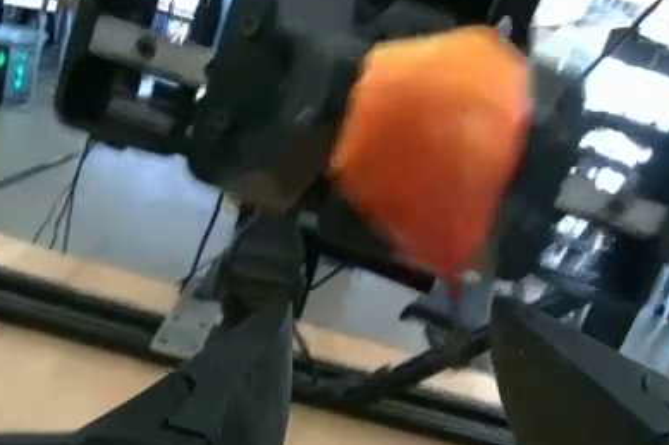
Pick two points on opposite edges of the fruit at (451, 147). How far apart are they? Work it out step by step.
Real size ≈ 2.5 cm
Opposite edges: (350, 109), (514, 171)
Apparent size = √((514 − 350)² + (171 − 109)²) = 175 px
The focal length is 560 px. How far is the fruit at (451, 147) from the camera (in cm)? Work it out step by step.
Distance = focal length × real size ÷ apparent size = 560 × 2.5 ÷ 175 = 8.0 cm
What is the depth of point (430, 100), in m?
0.074
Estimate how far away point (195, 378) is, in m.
0.072
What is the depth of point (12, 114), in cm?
430.9
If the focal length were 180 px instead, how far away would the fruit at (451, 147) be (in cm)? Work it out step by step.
Distance = focal length × real size ÷ apparent size = 180 × 2.5 ÷ 175 = 2.6 cm
